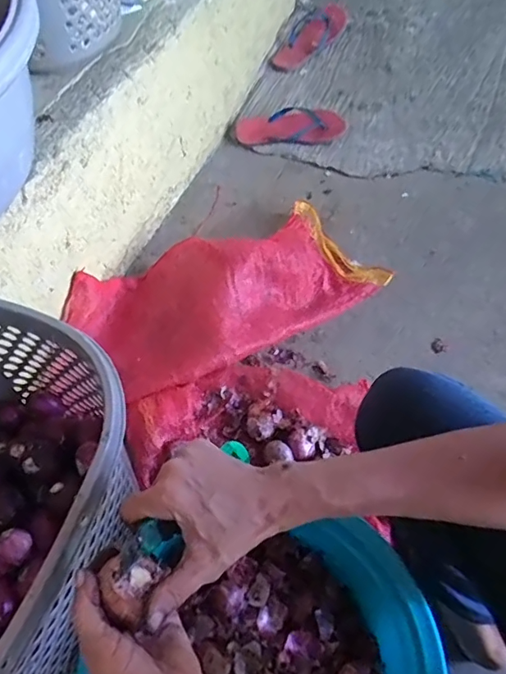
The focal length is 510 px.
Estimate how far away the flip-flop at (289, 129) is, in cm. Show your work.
Edge pixels: (234, 129), (346, 125)
True span ≈ 29.0 cm
Apparent span = sqrt((346 - 234)^2 + (129 - 125)^2) = 112 px
Depth = focal length * true span / apparent span = 510 * 29.0 / 112 = 132.1 cm
